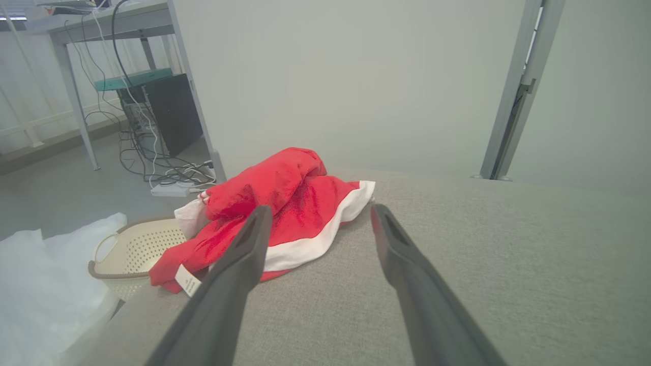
<question>Find the distance between pixel 74,331 and the camera. (in centimeters) No need to be exact. Leave out the unit.</question>
<answer>56</answer>
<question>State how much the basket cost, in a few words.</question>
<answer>Can't tell from the photo.</answer>
<question>Give the depth of pixel 423,45 relative to the camera. (in centimeters) No need to be exact. Leave out the unit.</question>
<answer>61</answer>
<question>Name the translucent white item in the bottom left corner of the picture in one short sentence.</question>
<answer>It looks like a crumpled sheet or bag of white plastic.</answer>
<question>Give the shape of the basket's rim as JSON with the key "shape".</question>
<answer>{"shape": "rounded"}</answer>
